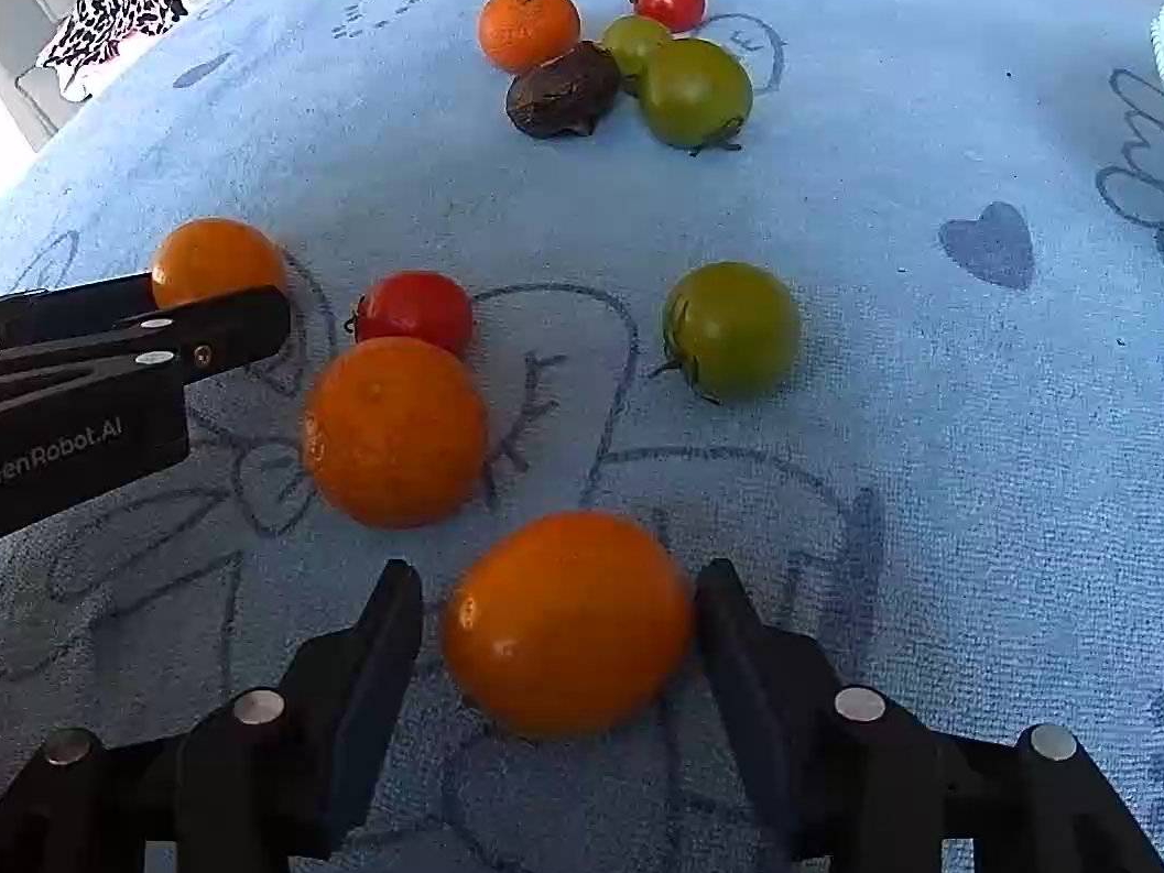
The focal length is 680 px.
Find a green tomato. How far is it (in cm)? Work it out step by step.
Pixel: (728, 319)
Endpoints: (730, 261), (730, 400)
Apparent span = 400 − 261 = 139 px
Physical span ≈ 2.9 cm
Distance from the camera = focal length × physical span / apparent span = 680 × 2.9 / 139 = 14.2 cm
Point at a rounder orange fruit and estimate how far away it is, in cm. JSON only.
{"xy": [569, 622], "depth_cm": 9.8}
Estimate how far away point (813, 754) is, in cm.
6.8
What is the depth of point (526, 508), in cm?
14.2
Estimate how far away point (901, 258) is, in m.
0.16
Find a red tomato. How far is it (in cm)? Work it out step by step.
Pixel: (410, 304)
Endpoints: (360, 301), (471, 318)
Apparent span = √((471 − 360)² + (318 − 301)²) = 112 px
Physical span ≈ 2.7 cm
Distance from the camera = focal length × physical span / apparent span = 680 × 2.7 / 112 = 16.4 cm
